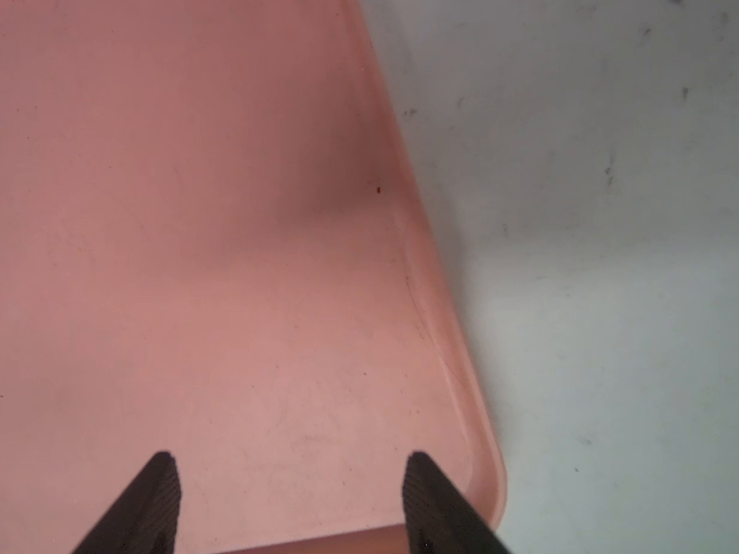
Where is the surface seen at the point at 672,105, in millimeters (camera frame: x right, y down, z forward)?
(93, -51, 145)

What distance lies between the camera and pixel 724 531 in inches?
6.70

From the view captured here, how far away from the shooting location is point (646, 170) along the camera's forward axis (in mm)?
149

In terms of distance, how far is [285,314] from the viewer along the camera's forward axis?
161 millimetres

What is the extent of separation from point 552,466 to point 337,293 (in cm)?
9.7

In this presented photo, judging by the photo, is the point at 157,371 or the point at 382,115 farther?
the point at 157,371

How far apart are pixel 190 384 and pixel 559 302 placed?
0.481 ft

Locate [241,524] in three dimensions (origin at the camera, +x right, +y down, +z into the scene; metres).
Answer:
(-0.058, 0.102, 0.179)

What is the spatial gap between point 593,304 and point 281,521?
146 millimetres

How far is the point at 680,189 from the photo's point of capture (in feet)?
0.492

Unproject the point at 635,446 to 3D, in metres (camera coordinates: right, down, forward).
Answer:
(0.089, 0.054, 0.166)

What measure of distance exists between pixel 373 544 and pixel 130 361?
12.5 cm

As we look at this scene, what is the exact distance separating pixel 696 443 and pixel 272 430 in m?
0.148

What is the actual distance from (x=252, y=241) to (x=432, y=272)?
0.228 feet

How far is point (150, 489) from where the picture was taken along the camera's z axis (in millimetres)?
76

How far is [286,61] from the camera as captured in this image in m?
0.143

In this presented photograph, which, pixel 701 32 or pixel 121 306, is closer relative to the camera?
pixel 701 32

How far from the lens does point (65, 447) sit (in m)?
0.176

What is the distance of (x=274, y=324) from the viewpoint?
0.162 m

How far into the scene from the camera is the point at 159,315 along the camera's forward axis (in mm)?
162
